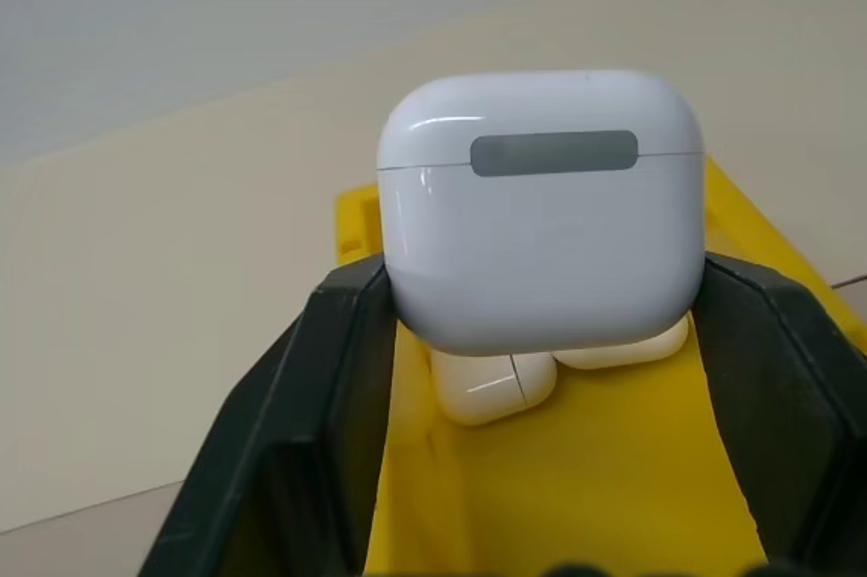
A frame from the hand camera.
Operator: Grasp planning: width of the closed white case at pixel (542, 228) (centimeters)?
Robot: Close to 4.7 cm.
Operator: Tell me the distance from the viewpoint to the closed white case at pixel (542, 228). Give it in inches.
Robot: Around 3.4 in.
